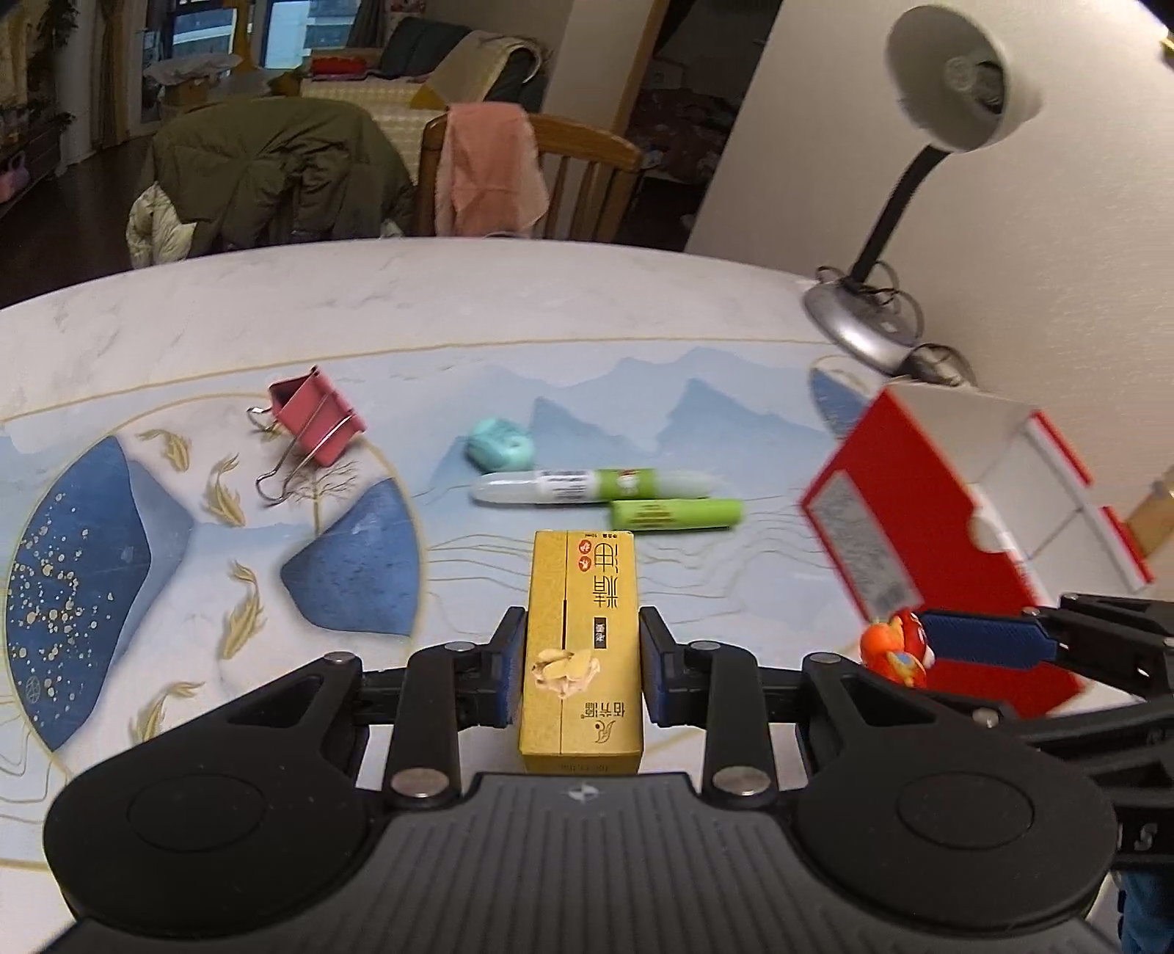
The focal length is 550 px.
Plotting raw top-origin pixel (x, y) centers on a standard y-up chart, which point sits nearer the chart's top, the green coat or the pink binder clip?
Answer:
the pink binder clip
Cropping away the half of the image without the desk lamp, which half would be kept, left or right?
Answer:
right
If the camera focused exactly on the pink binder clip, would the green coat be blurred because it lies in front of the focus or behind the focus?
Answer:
behind the focus
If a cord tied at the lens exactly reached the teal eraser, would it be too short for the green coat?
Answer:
yes
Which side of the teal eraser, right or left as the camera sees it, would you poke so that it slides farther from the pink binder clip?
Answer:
left
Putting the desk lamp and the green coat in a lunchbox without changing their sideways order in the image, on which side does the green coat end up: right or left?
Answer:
left
